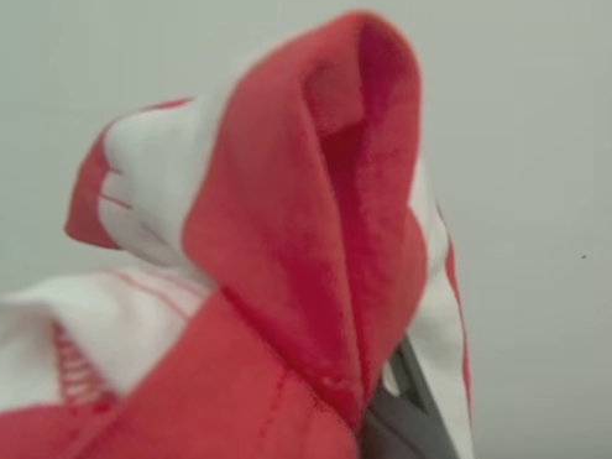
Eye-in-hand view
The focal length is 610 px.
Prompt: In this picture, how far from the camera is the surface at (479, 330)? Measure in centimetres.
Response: 64.7

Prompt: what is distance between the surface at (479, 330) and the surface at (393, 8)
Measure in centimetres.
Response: 34.3

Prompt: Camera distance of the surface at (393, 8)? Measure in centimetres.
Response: 57.3

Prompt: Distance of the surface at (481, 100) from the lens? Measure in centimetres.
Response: 59.3

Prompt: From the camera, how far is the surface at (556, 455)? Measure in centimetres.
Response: 69.0

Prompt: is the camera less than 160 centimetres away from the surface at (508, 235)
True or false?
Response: True

